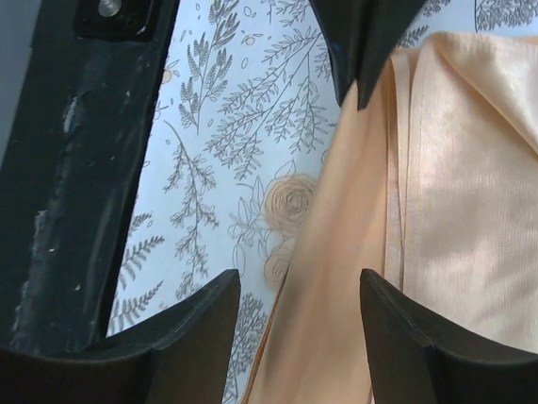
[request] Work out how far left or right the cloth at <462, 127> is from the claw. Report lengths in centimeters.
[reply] Right 9.0 centimeters.
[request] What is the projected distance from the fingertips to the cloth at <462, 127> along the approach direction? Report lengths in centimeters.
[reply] Roughly 9.3 centimeters.
